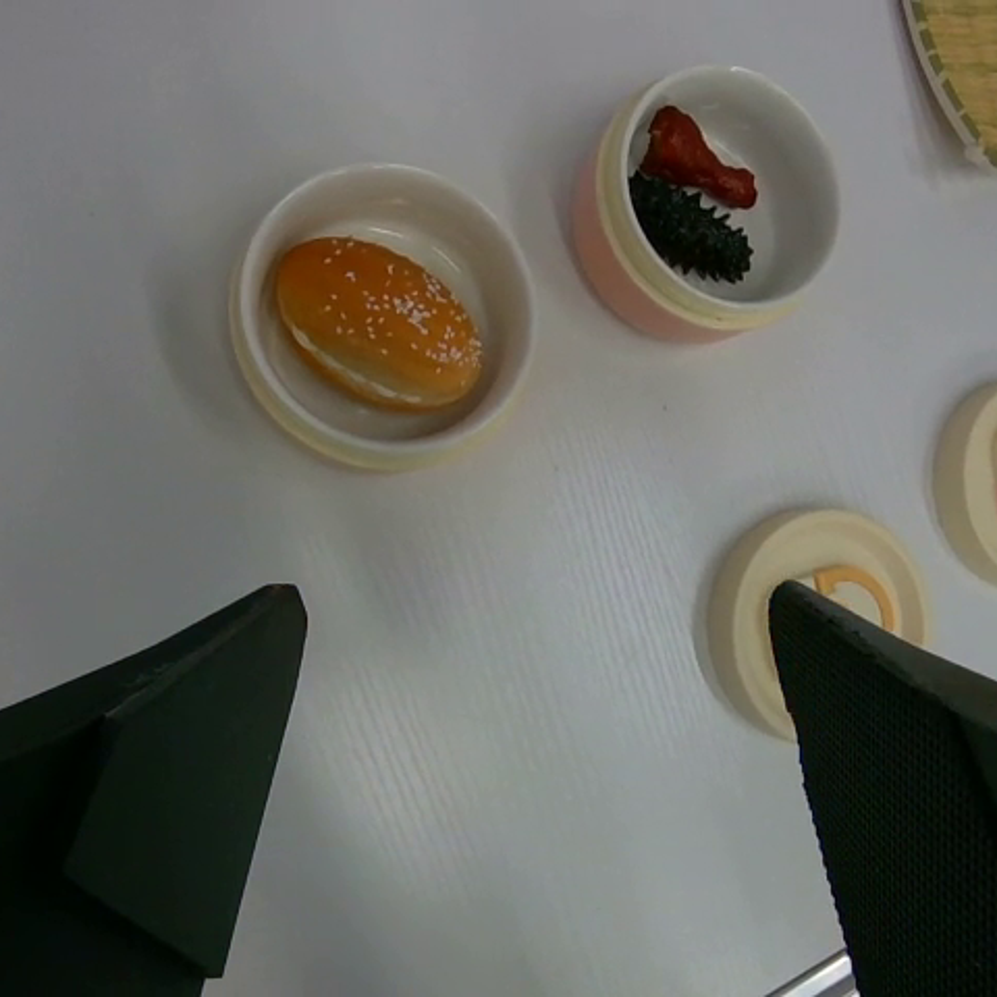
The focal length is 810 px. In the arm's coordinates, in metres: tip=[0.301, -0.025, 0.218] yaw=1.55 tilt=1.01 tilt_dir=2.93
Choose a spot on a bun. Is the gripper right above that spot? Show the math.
Bun: at (372, 320)
Going straight down, the gripper lands at: (395, 598)
Gap right in the picture ~ -0.017 m
Gap up in the picture ~ 0.098 m
Picture right, in the arm's axes = (cos(yaw), sin(yaw)) = (cos(1.55), sin(1.55)) = (0.021, 1.000)
Picture up, in the arm's axes = (-sin(yaw), cos(yaw)) = (-1.000, 0.021)
Move = gap right * picture right + gap up * picture up = -0.017 * (0.021, 1.000) + 0.098 * (-1.000, 0.021) = (-0.098, -0.015) m
Target = tip + move = (0.301, -0.025) + (-0.098, -0.015) = (0.203, -0.040) m
Length of the move = sqrt((-0.098)**2 + (-0.015)**2) = 0.099 m
Lined up (within 0.02 m)? 0.099 >= 0.02, so no
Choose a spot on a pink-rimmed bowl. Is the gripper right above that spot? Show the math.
Pink-rimmed bowl: at (755, 125)
Going straight down, the gripper lands at: (395, 598)
Gap right in the picture ~ 0.157 m
Gap up in the picture ~ 0.218 m
Picture right, in the arm's axes = (cos(yaw), sin(yaw)) = (cos(1.55), sin(1.55)) = (0.021, 1.000)
Picture up, in the arm's axes = (-sin(yaw), cos(yaw)) = (-1.000, 0.021)
Move = gap right * picture right + gap up * picture up = 0.157 * (0.021, 1.000) + 0.218 * (-1.000, 0.021) = (-0.215, 0.162) m
Target = tip + move = (0.301, -0.025) + (-0.215, 0.162) = (0.086, 0.137) m
Length of the move = sqrt((-0.215)**2 + 0.162**2) = 0.269 m
Lined up (within 0.02 m)? 0.269 >= 0.02, so no
